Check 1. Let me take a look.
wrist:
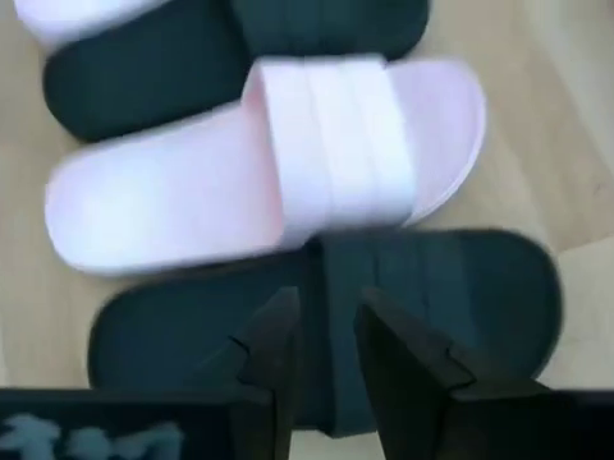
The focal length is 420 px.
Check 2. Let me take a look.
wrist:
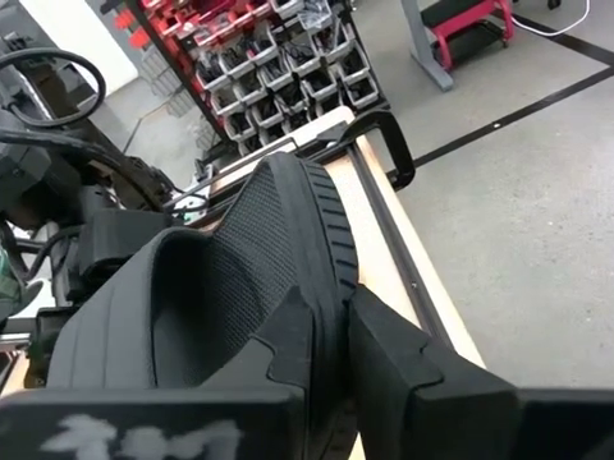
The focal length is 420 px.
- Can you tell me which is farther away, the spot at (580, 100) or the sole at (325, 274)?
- The spot at (580, 100).
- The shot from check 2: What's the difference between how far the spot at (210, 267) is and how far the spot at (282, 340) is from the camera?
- 6.7 centimeters.
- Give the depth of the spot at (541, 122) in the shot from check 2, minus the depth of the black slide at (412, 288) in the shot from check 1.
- 167.6 centimeters.
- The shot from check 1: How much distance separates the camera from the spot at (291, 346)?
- 7.5 centimeters.
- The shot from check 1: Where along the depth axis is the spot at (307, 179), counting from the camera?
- 19.9 centimeters.
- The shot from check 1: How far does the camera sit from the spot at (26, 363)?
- 23.9 centimeters.
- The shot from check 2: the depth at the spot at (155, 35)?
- 245.2 centimeters.
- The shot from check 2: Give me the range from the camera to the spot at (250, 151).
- 268.3 centimeters.
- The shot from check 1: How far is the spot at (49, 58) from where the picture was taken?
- 26.0 centimeters.
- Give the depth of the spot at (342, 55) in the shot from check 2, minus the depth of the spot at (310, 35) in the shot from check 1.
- 213.8 centimeters.
